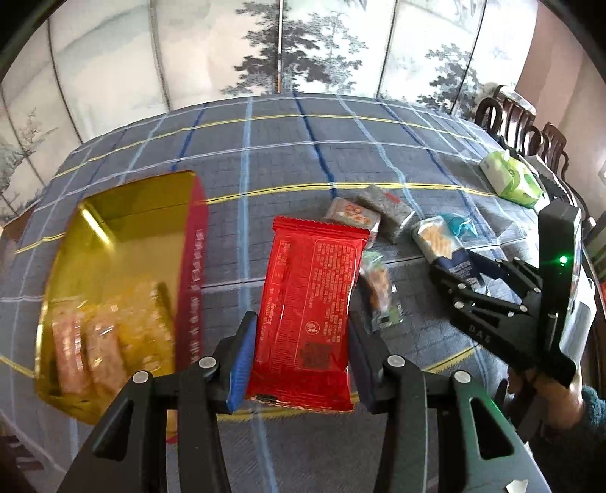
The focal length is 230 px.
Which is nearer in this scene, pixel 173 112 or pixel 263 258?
pixel 263 258

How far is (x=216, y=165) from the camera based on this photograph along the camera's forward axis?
287 mm

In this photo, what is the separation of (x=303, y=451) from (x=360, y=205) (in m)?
0.229

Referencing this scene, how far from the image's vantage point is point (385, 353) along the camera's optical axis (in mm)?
80

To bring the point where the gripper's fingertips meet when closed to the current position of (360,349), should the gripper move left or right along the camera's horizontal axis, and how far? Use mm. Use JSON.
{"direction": "right", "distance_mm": 23}

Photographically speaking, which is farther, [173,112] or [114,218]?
[173,112]

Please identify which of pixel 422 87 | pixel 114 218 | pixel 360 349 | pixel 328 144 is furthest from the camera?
pixel 422 87

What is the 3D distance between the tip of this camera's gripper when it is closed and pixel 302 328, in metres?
0.017

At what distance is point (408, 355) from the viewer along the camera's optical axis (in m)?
0.169

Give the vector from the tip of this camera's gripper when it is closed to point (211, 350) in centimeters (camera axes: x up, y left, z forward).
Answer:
(-3.9, 7.1, 3.5)

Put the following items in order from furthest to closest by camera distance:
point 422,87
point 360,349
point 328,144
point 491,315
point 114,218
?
point 422,87
point 328,144
point 114,218
point 491,315
point 360,349

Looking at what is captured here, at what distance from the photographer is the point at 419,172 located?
30.7cm

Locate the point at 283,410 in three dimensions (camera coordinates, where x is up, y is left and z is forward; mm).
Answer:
(-113, 13, 145)

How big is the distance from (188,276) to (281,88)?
951 mm

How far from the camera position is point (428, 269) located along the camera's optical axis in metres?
0.216

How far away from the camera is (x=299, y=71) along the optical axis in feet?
2.393

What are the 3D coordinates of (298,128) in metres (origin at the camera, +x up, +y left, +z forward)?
(0.216, 0.006, 0.350)

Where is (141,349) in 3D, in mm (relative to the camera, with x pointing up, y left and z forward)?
(-70, 122, 137)

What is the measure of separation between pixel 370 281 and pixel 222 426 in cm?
16.9

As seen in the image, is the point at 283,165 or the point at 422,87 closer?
the point at 283,165

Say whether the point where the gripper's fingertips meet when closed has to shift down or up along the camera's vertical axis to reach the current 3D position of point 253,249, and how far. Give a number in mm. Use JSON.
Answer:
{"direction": "up", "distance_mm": 43}

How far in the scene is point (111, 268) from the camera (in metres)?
0.197

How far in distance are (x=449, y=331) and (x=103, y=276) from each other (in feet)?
1.196

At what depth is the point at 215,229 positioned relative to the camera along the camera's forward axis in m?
0.228

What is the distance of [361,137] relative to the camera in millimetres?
348

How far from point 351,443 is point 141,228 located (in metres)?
0.299

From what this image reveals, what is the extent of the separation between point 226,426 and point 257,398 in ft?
0.247
